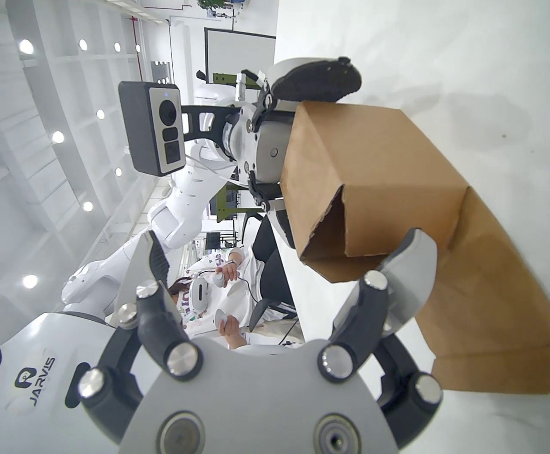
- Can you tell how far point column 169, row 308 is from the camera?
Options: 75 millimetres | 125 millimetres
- 75 millimetres
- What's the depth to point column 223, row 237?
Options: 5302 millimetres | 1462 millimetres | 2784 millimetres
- 5302 millimetres
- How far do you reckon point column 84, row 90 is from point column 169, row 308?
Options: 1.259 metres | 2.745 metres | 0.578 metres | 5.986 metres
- 5.986 metres
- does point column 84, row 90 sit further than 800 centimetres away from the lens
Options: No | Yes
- No
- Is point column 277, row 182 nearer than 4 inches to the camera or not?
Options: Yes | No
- No
